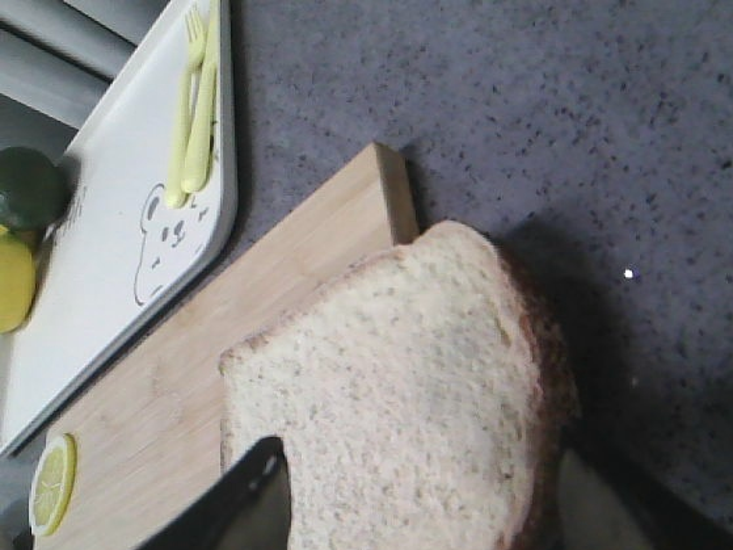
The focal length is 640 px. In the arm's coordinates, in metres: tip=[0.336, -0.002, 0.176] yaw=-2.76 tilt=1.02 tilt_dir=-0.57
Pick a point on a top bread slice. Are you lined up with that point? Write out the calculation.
Top bread slice: pixel (415, 393)
Spot straight below the gripper: (555, 493)
Offset right in the image ≈ -0.041 m
Offset up in the image ≈ 0.030 m
Image right, in the arm's axes = (cos(yaw), sin(yaw)) = (cos(-2.76), sin(-2.76)) = (-0.928, -0.372)
Image up, in the arm's axes = (-sin(yaw), cos(yaw)) = (0.372, -0.928)
Move = offset right · image right + offset up · image up = -0.041 · (-0.928, -0.372) + 0.030 · (0.372, -0.928) = (0.049, -0.013) m
Target = tip + move = (0.336, -0.002) + (0.049, -0.013) = (0.385, -0.015) m
Length of the move = √(0.049² + (-0.013)²) = 0.051 m
Lined up (within 0.02 m)? 0.051 ≥ 0.02, so no
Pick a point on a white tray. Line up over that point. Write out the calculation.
White tray: pixel (123, 252)
Spot straight below the gripper: (555, 493)
Offset right in the image ≈ -0.347 m
Offset up in the image ≈ 0.198 m
Image right, in the arm's axes = (cos(yaw), sin(yaw)) = (cos(-2.76), sin(-2.76)) = (-0.928, -0.372)
Image up, in the arm's axes = (-sin(yaw), cos(yaw)) = (0.372, -0.928)
Move = offset right · image right + offset up · image up = -0.347 · (-0.928, -0.372) + 0.198 · (0.372, -0.928) = (0.396, -0.055) m
Target = tip + move = (0.336, -0.002) + (0.396, -0.055) = (0.732, -0.057) m
Length of the move = √(0.396² + (-0.055)²) = 0.400 m
Lined up before moving (within 0.02 m)? 0.400 ≥ 0.02, so no
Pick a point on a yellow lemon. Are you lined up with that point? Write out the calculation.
Yellow lemon: pixel (54, 478)
Spot straight below the gripper: (555, 493)
Offset right in the image ≈ -0.349 m
Offset up in the image ≈ 0.042 m
Image right, in the arm's axes = (cos(yaw), sin(yaw)) = (cos(-2.76), sin(-2.76)) = (-0.928, -0.372)
Image up, in the arm's axes = (-sin(yaw), cos(yaw)) = (0.372, -0.928)
Move = offset right · image right + offset up · image up = -0.349 · (-0.928, -0.372) + 0.042 · (0.372, -0.928) = (0.339, 0.091) m
Target = tip + move = (0.336, -0.002) + (0.339, 0.091) = (0.675, 0.089) m
Length of the move = √(0.339² + 0.091²) = 0.351 m
Lined up (within 0.02 m)? 0.351 ≥ 0.02, so no
